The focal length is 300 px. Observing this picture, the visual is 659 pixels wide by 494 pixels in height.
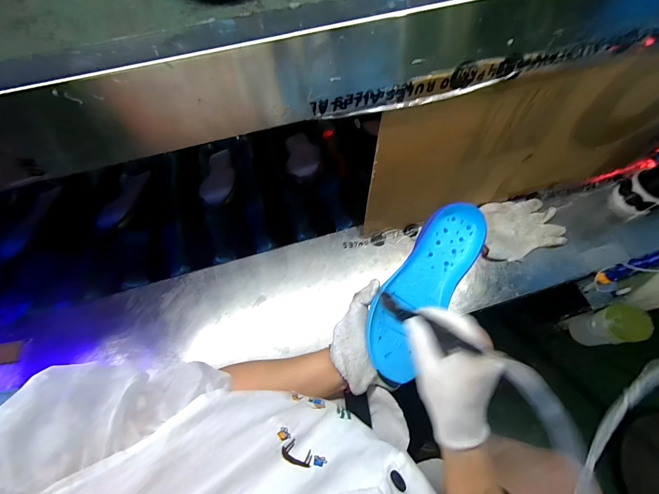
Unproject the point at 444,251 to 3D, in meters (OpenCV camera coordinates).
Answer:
(0.159, 0.006, 0.417)

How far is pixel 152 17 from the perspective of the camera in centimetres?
28.3

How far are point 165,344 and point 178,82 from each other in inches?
18.38

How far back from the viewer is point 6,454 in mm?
151

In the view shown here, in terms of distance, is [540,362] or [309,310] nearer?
[309,310]

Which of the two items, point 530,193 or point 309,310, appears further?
point 530,193

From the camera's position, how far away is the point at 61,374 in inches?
7.62

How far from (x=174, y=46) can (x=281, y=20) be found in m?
0.094

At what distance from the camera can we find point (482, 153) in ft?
1.623

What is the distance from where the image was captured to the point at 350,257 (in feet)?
2.056

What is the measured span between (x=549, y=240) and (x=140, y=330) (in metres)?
0.819

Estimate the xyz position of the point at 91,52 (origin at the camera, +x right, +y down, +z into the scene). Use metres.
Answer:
(-0.196, -0.160, 0.248)

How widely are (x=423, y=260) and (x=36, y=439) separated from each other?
38.7 centimetres

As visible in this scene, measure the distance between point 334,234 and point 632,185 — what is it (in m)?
0.638

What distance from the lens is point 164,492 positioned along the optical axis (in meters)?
0.179

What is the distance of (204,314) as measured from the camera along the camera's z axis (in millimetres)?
562

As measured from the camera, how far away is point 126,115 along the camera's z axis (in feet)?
1.546

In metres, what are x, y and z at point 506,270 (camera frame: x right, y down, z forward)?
(0.356, 0.047, 0.607)

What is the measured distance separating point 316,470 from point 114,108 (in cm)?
52.7

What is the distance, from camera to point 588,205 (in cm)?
67.7

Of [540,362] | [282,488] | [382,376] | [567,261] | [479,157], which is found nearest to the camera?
[282,488]

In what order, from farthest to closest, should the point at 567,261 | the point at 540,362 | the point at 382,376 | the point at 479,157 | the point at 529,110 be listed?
1. the point at 540,362
2. the point at 567,261
3. the point at 479,157
4. the point at 529,110
5. the point at 382,376

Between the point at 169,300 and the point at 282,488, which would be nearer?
the point at 282,488
